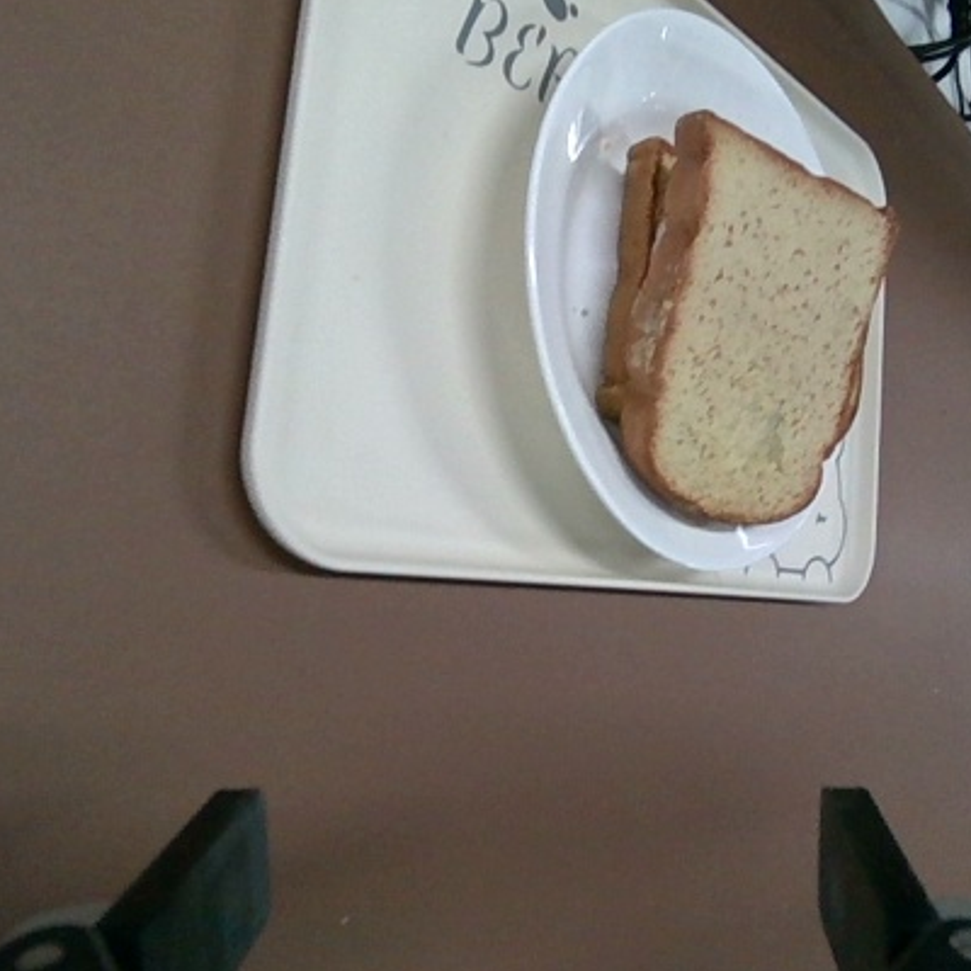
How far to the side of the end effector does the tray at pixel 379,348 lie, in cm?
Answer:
left: 6.0 centimeters
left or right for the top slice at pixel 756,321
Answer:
right
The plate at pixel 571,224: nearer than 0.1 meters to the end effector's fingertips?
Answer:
no
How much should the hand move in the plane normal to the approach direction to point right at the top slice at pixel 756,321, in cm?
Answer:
right: 6.8 centimeters; up: 9.5 centimeters
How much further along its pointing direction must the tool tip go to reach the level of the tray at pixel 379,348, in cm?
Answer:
13.8 centimeters
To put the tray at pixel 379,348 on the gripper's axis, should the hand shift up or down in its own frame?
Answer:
up
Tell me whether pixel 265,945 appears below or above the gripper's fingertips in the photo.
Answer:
below
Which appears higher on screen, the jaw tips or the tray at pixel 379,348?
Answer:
the tray at pixel 379,348
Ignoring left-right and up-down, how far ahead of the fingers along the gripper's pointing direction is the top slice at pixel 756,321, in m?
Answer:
0.206 meters
